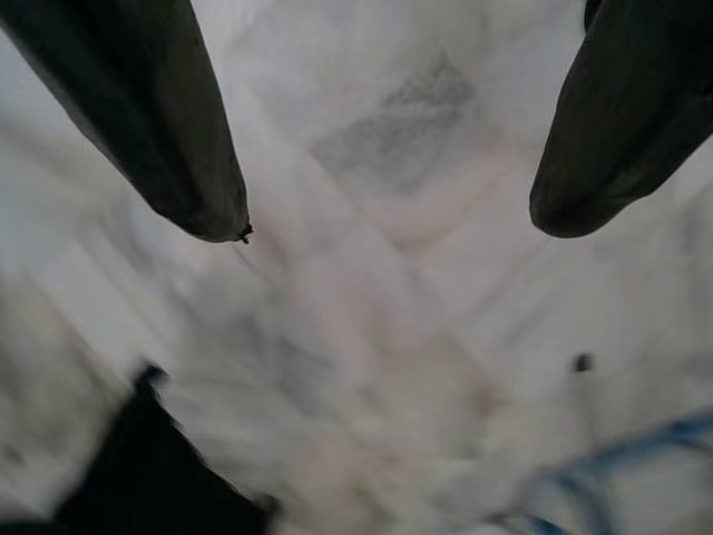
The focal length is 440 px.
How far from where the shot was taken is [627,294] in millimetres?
838

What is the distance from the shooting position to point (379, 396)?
0.889 m

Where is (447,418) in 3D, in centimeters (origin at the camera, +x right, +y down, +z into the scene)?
(18.8, 30.0, 92.0)

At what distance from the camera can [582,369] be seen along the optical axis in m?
0.893

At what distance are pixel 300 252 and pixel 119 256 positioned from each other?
0.324m

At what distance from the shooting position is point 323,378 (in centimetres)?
86.9

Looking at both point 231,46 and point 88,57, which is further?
point 231,46

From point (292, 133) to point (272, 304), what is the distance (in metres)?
0.307

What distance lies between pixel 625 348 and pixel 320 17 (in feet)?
2.692

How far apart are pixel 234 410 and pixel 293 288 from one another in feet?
0.960

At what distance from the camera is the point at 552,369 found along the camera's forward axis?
0.888 metres

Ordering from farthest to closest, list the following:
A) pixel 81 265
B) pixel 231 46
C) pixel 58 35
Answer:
1. pixel 81 265
2. pixel 231 46
3. pixel 58 35

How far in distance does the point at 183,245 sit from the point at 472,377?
0.600 m

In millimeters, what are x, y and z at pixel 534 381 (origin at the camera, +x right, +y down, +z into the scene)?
(359, 219, 896)

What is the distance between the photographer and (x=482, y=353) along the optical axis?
864 mm

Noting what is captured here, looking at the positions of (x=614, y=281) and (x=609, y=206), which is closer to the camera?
(x=609, y=206)

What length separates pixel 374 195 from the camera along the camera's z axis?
2.411 ft

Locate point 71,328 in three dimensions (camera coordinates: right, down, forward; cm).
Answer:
(-52.9, 10.2, 82.2)

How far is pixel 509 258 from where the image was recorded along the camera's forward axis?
799 millimetres

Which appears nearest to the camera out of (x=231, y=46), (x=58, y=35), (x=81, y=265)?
(x=58, y=35)

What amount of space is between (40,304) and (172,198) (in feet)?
3.019

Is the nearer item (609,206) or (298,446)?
(609,206)

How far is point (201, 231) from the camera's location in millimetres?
91
